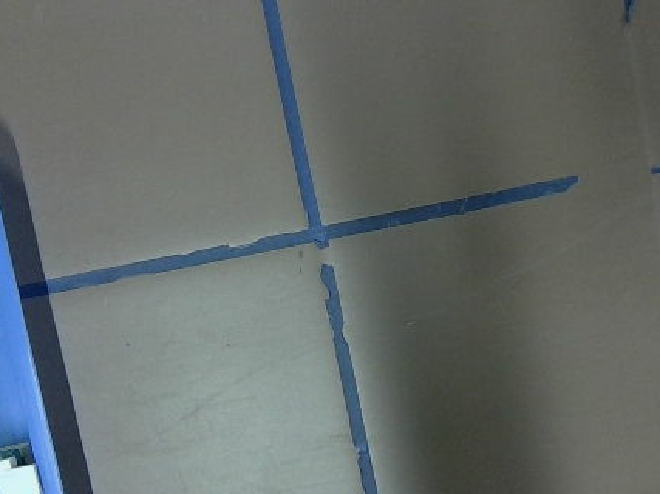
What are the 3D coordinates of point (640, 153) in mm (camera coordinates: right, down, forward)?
(215, -65, 491)

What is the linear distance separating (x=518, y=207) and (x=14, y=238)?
35.0 cm

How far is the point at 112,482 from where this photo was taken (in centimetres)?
51.0

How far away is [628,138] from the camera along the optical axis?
492 mm

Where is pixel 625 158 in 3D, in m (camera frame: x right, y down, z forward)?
(0.204, -0.062, 0.492)

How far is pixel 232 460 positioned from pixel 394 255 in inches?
7.34

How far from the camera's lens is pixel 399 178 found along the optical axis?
50.0cm

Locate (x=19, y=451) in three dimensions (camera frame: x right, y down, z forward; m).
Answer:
(-0.213, 0.141, 0.495)

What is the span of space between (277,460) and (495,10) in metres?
0.348

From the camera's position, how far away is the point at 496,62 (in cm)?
49.6

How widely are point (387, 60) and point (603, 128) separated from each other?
156mm

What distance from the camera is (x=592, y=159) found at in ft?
1.617

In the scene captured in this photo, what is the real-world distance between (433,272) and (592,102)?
6.29 inches

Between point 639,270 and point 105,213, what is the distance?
37.4cm

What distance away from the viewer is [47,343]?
51.1 cm

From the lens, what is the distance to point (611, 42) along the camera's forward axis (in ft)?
1.614

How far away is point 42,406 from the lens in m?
0.483

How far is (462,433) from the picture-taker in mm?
498
